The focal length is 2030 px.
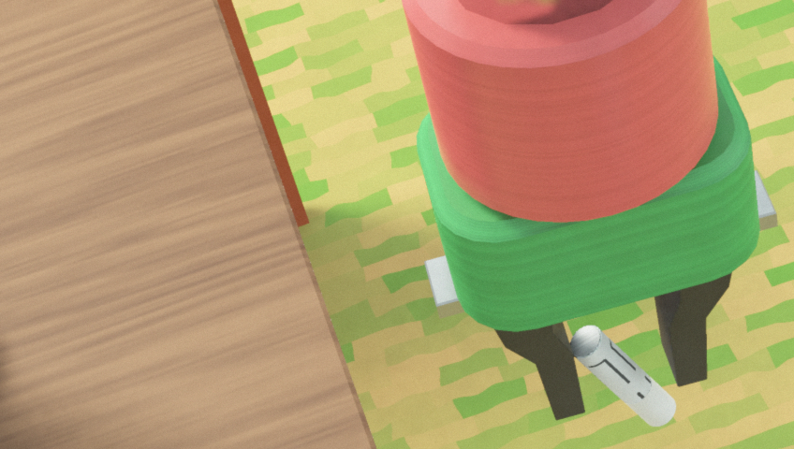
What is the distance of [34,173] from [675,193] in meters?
0.454

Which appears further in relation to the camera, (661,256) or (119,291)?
(119,291)

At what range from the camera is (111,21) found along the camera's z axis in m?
0.929

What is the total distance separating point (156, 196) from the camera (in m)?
0.868

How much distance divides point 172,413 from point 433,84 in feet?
1.184

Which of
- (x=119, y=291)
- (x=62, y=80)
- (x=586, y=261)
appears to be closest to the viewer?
(x=586, y=261)

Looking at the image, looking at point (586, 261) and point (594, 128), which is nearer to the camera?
point (594, 128)

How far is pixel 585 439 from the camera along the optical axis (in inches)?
64.90

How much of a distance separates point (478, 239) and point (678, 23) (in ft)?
0.249

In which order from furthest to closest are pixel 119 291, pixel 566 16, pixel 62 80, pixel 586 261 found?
1. pixel 62 80
2. pixel 119 291
3. pixel 586 261
4. pixel 566 16

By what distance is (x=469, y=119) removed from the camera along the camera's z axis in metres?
0.470

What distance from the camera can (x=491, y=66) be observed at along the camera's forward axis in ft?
1.481

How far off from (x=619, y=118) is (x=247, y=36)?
1.513m

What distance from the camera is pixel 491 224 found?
0.493m

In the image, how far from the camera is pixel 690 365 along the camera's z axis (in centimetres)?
57.0

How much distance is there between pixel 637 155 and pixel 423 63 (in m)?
0.054

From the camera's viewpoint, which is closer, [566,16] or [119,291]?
[566,16]

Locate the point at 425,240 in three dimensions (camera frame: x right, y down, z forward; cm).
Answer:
(2.5, 1.4, 178.5)

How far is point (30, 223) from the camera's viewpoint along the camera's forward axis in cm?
87.1

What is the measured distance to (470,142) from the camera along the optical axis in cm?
47.7

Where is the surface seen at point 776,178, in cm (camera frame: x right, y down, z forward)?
(33.0, -4.0, 176.2)

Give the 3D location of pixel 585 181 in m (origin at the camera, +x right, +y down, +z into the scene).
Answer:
(0.044, -0.010, 0.474)

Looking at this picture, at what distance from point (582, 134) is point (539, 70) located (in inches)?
0.88
